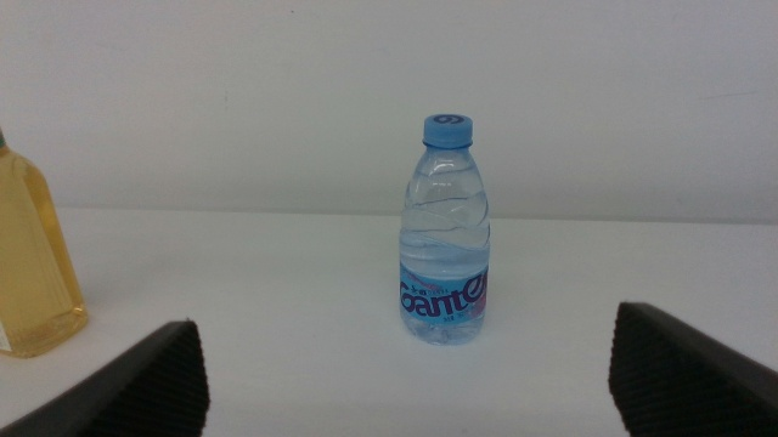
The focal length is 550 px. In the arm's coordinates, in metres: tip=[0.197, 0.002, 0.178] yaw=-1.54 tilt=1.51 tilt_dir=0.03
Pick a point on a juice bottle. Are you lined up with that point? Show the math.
Juice bottle: at (29, 262)
Where the gripper would land, going straight down: below the picture
Error right in the picture ≈ -0.252 m
Error up in the picture ≈ 0.236 m
Picture right, in the arm's axes = (cos(yaw), sin(yaw)) = (cos(-1.54), sin(-1.54)) = (0.031, -1.000)
Picture up, in the arm's axes = (-sin(yaw), cos(yaw)) = (1.000, 0.031)
Move = error right × picture right + error up × picture up = -0.252 × (0.031, -1.000) + 0.236 × (1.000, 0.031) = (0.228, 0.259) m
New position = tip + move = (0.197, 0.002) + (0.228, 0.259) = (0.425, 0.261) m
Distance to move = √(0.228² + 0.259²) = 0.345 m
Lined up (within 0.02 m)? 0.345 ≥ 0.02, so no
